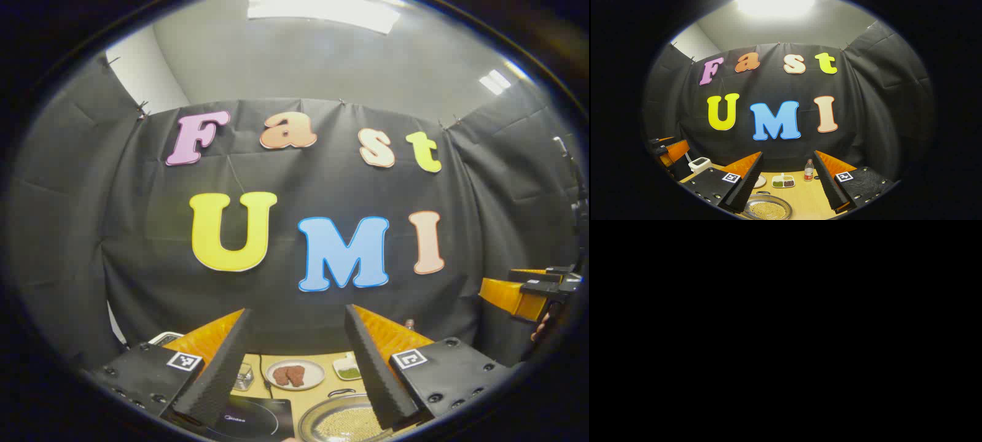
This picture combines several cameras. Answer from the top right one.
- Who's closer to the camera, point (841,72) or point (870,116)?
- point (870,116)
- What's the depth of point (802,140) in this frame? Give it in centimetres.
- around 61.6 cm
- How far off is point (772,106) from whoever took this picture? Give it in centimetres.
- around 60.7 cm
- Depth to point (759,57), please. Give it in centimetres.
- around 60.3 cm
- Let me check the distance from point (802,140) to point (841,72). Give it in centimetres.
- around 66.4 cm
